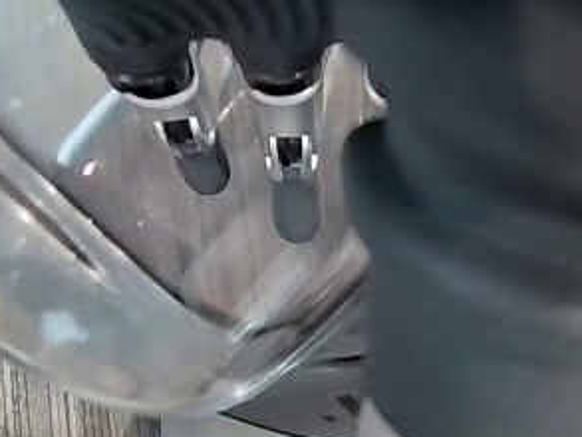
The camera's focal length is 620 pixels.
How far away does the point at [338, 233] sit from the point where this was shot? 22.4 cm
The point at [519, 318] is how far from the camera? 7.0 cm
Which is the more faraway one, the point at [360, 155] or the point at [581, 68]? the point at [360, 155]
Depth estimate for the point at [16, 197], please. 23.0 cm
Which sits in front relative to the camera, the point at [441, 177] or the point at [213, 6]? the point at [441, 177]
